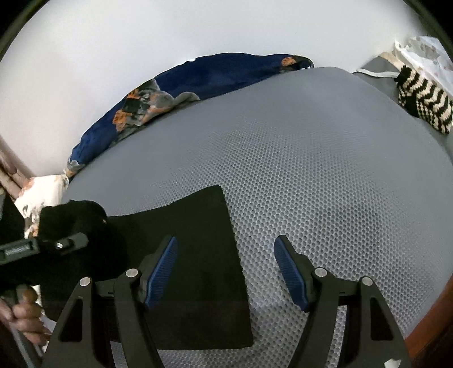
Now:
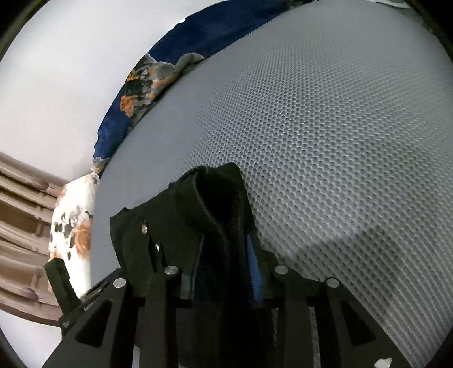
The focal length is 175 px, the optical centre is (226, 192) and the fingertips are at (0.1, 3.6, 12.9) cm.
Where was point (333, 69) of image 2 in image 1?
[304, 134]
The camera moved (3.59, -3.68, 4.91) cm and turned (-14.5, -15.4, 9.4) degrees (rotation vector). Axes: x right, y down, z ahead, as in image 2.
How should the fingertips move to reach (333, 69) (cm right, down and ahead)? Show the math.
Same point in image 1: (304, 134)
Lens distortion: too large to triangulate
Depth ≈ 13.1 cm
Right of the camera ≈ 11.9 cm
Down from the camera ≈ -13.8 cm
From the fingertips = (right, down, depth) - fingertips = (11.9, -13.8, 13.1) - (0.1, 3.6, 12.9) = (11.8, -17.4, 0.2) cm
Would the fingertips close on that exact spot? no
